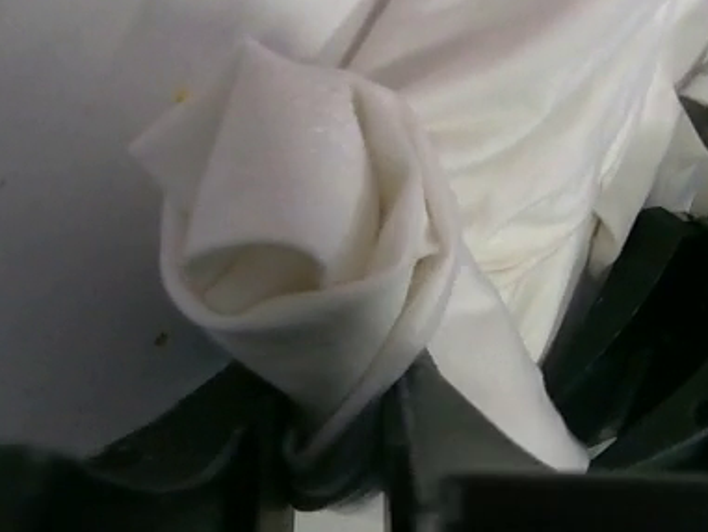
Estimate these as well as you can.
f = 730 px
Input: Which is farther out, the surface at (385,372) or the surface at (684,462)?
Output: the surface at (684,462)
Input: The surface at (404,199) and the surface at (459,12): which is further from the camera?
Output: the surface at (459,12)
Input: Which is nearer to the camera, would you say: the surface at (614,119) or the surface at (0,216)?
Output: the surface at (0,216)
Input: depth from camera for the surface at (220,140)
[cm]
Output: 9.7cm
